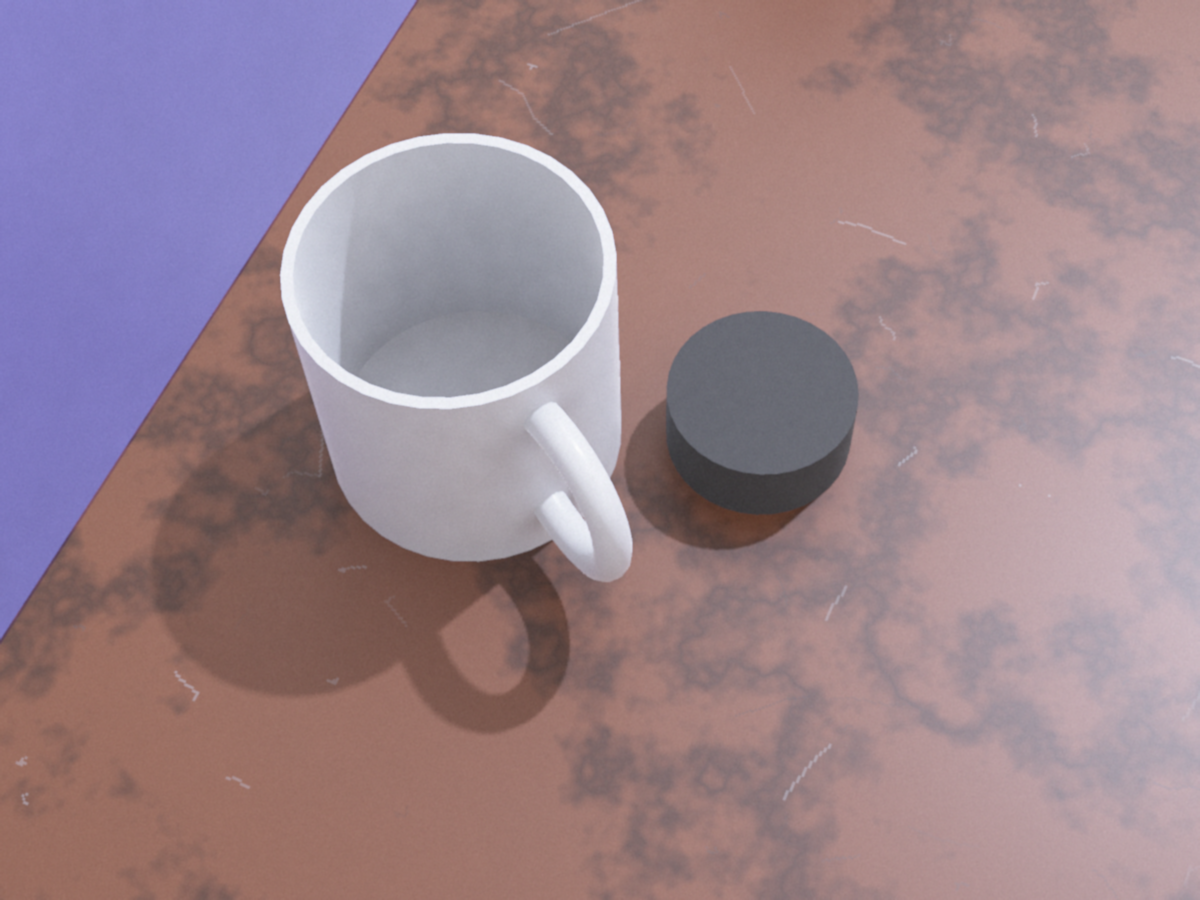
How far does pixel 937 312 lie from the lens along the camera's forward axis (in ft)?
1.83

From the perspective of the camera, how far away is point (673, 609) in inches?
20.13

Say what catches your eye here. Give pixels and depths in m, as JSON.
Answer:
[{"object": "mug", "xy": [458, 317], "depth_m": 0.556}]

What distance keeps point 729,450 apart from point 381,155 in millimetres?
123

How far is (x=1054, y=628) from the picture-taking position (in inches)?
19.91

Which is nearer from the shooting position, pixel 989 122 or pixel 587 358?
pixel 587 358

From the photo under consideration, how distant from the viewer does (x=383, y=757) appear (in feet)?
1.61

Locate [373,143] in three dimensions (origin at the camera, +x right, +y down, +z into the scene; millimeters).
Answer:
(-73, -98, 596)

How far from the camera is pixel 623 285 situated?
0.57 metres

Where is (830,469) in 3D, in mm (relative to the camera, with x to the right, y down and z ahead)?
(64, 5, 518)

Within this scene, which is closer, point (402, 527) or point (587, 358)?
point (587, 358)

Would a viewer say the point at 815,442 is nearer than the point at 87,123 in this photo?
Yes

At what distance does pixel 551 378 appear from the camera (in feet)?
1.49

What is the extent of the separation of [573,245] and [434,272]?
53mm

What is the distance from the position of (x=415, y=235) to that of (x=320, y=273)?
36 mm

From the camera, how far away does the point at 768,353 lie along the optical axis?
52.4 cm

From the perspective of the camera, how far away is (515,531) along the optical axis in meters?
0.51

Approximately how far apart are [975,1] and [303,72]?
548 millimetres
